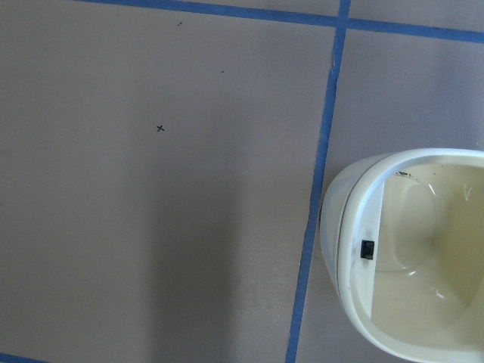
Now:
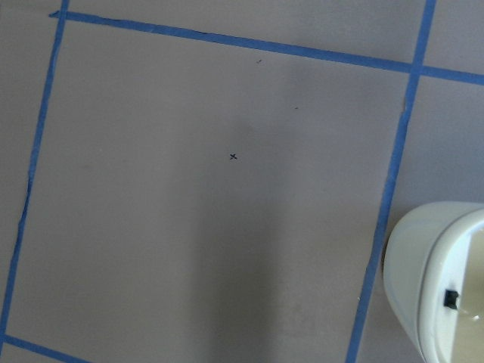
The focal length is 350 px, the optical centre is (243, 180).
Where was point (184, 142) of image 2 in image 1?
[108, 116]
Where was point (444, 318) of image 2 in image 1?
[362, 270]
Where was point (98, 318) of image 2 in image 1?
[34, 310]
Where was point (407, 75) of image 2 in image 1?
[334, 29]
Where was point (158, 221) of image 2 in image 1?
[87, 202]
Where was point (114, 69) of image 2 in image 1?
[25, 42]
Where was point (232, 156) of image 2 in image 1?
[159, 128]
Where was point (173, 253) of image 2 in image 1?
[106, 235]
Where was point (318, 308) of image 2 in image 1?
[260, 277]
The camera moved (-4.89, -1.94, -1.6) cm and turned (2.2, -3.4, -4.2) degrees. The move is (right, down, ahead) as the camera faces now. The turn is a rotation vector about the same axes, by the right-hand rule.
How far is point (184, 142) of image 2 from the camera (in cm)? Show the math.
In image 1: (108, 116)
Lens distortion: small
Without the rotation = (108, 116) rotated by (-2.2, 3.4, 4.2) degrees = (137, 122)
Disparity in x = 137 - 184 = -47 px
Pixels from centre = 137 - 243 = -106 px
Depth = (focal length * move right - pixels from centre * move ahead) / disparity = (350 * (-4.89) - (-106) * (-1.6)) / (-47) = (-1711.5 - 169.6) / (-47) = -1881.1 / (-47) = 40.0 cm
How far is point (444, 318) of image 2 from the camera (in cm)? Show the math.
In image 1: (362, 270)
Lens distortion: small
Without the rotation = (362, 270) rotated by (-2.2, 3.4, 4.2) degrees = (379, 296)
Disparity in x = 379 - 444 = -65 px
Pixels from centre = 379 - 243 = 136 px
Depth = (focal length * move right - pixels from centre * move ahead) / disparity = (350 * (-4.89) - 136 * (-1.6)) / (-65) = (-1711.5 - (-217.6)) / (-65) = -1493.9 / (-65) = 23.0 cm
